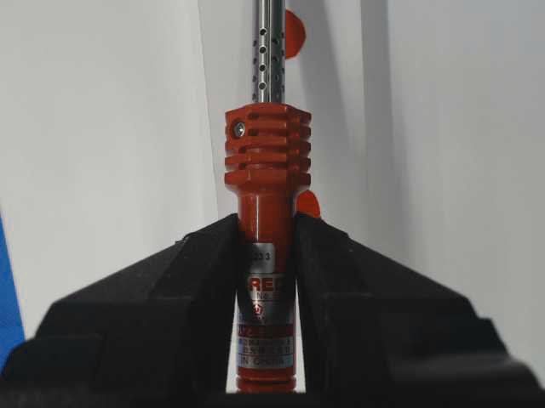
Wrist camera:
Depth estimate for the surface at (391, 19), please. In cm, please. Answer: 19.9 cm
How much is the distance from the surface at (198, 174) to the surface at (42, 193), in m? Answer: 0.061 m
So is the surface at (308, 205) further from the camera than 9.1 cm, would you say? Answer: Yes
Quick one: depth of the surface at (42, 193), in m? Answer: 0.212 m
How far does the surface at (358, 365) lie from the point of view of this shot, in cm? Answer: 7.1 cm
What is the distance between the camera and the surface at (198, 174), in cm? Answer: 21.0 cm
